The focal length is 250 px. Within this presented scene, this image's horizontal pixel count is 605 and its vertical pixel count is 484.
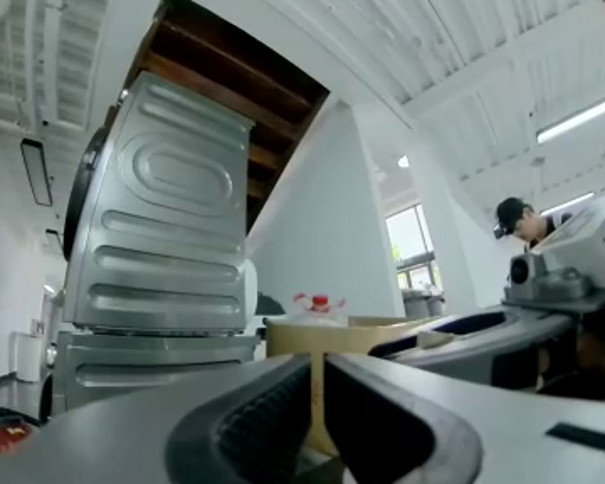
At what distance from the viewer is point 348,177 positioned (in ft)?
5.190

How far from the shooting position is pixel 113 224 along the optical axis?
550 mm

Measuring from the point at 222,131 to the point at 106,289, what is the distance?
64.4 cm

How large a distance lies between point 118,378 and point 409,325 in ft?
2.666

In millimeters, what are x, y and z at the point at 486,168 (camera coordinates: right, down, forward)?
(2613, -1030, 3014)

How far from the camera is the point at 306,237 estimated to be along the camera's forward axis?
70.29 inches

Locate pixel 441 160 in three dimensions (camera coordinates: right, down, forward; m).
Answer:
(1.594, -0.938, 2.597)

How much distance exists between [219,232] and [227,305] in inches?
8.47

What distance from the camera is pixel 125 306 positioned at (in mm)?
520

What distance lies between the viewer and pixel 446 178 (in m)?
2.044

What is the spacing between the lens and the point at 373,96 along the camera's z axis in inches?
63.83

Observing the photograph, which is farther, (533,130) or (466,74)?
(533,130)

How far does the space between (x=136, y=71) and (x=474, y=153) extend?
138.30 inches

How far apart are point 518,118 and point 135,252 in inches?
137.40

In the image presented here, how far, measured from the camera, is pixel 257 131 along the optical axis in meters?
1.743

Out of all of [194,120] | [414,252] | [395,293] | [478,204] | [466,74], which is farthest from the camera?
[414,252]

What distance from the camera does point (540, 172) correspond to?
290.2 centimetres

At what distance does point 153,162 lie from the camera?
2.165 ft

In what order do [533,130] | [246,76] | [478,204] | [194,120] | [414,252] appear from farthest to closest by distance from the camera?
1. [414,252]
2. [478,204]
3. [533,130]
4. [246,76]
5. [194,120]

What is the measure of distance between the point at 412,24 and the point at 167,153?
5.858 feet

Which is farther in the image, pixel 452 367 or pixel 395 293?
pixel 395 293

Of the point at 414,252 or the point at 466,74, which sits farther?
the point at 414,252

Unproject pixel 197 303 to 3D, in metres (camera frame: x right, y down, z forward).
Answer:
(-0.277, 0.163, 0.642)
